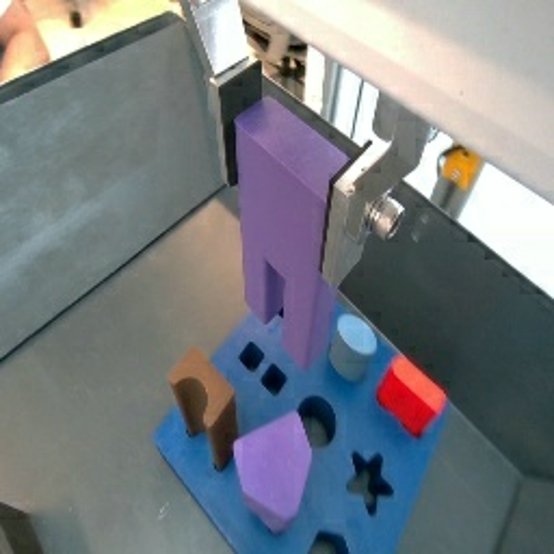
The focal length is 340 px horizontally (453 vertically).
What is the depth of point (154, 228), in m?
0.519
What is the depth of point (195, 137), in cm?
55.6
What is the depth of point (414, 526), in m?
0.358
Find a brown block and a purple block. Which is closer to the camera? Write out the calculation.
Brown block: at (204, 397), depth ≈ 28.3 cm
Purple block: at (273, 459), depth ≈ 23.9 cm
Depths: 23.9 < 28.3
Closer: purple block
